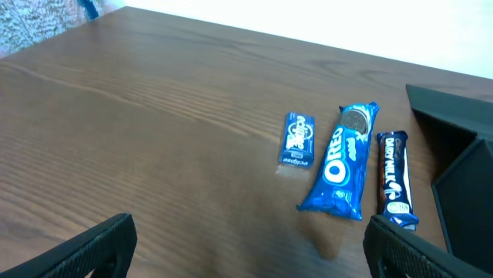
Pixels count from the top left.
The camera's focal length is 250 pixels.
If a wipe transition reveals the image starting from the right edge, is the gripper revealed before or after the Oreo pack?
After.
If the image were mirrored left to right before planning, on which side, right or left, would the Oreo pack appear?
Left.
